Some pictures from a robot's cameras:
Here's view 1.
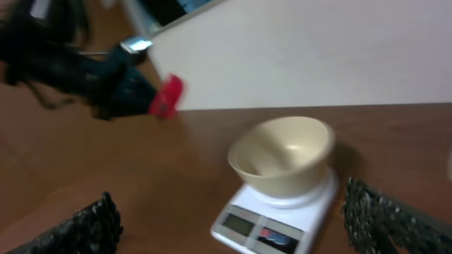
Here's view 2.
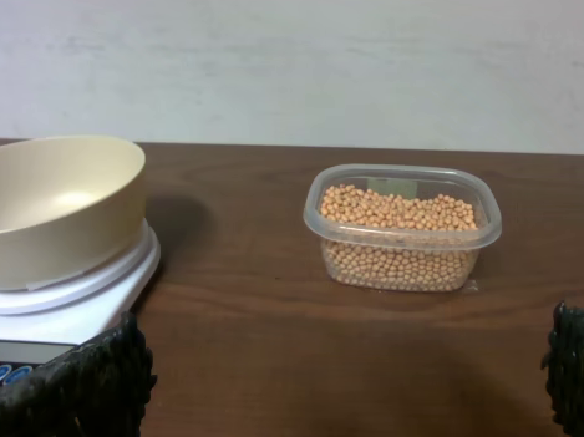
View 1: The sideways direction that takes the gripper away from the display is left.
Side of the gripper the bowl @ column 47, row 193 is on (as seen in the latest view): left
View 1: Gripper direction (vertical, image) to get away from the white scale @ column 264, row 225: up.
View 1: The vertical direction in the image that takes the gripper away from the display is up.
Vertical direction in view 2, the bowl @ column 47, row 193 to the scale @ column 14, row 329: down.
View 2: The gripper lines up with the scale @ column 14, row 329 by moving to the left.
